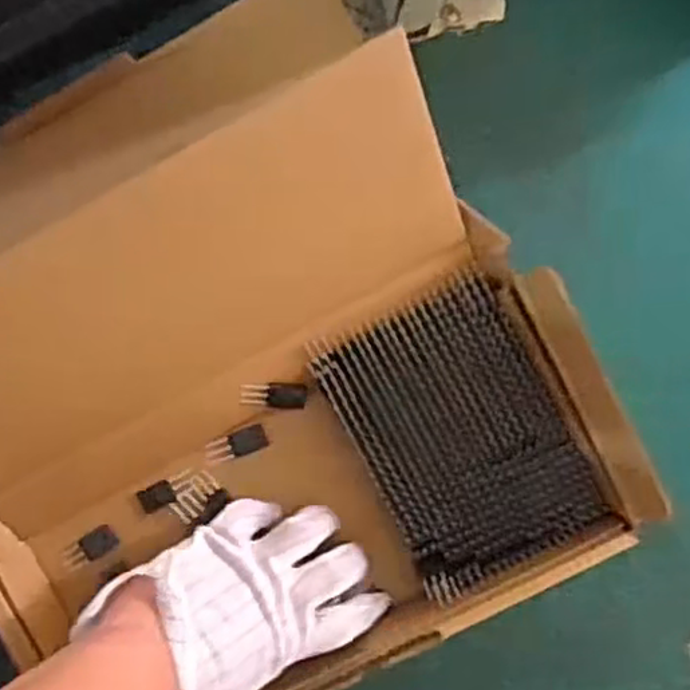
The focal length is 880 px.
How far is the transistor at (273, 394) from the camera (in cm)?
52.1
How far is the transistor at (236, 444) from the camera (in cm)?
53.2
